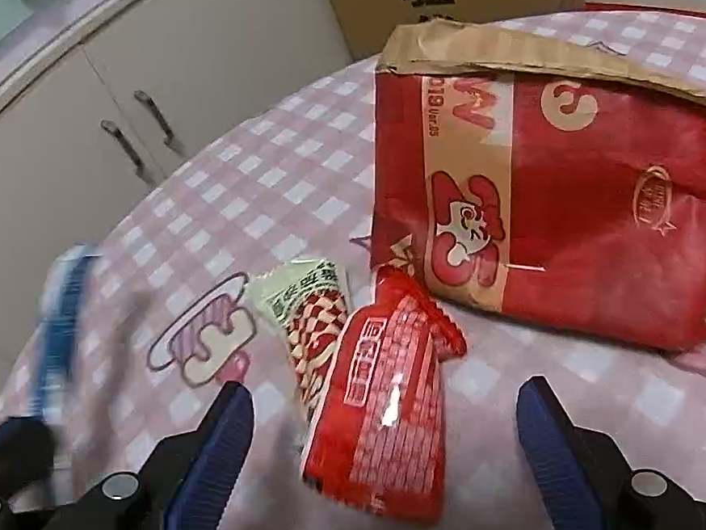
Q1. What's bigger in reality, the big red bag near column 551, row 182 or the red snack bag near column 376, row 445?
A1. the big red bag

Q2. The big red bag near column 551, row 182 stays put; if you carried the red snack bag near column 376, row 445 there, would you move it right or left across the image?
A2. right

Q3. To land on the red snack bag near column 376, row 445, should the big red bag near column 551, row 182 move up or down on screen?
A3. down

